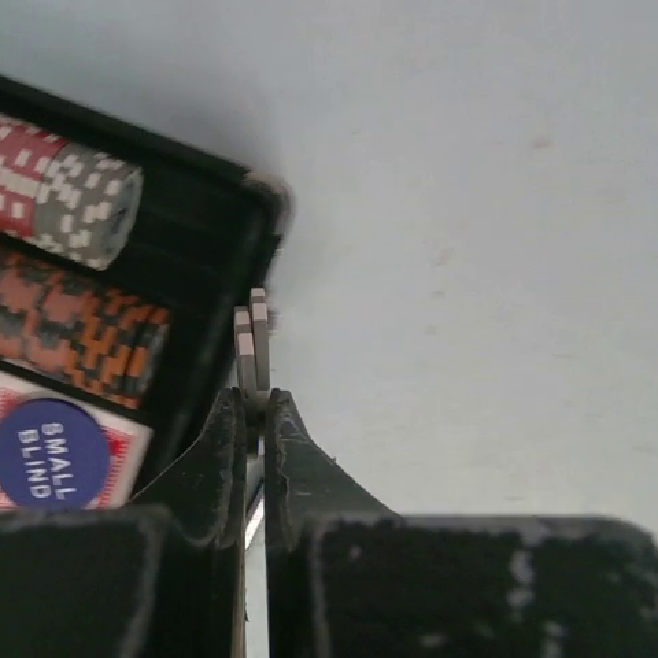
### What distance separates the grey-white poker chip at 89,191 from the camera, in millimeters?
194 mm

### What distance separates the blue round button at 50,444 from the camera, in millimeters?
226 mm

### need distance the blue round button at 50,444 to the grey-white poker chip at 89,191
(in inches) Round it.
4 in

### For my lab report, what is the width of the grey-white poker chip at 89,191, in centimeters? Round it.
3 cm

